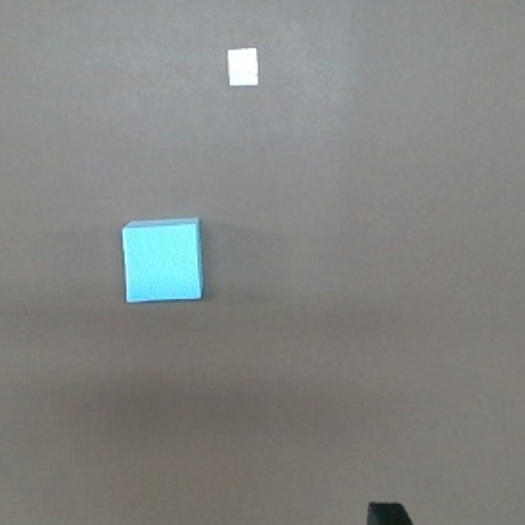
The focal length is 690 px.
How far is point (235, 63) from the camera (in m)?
0.58
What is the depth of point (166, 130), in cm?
59.3
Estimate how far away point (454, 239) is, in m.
0.60
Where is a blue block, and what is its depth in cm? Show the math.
Position in the image: (162, 248)
Edge pixels: (161, 222), (164, 300)
Size in pixels = sqrt((164 - 161)^2 + (300 - 222)^2) = 78 px
Physical size: about 6.2 cm
Depth = focal length * physical size / size in pixels = 690 * 6.2 / 78 = 54.8 cm
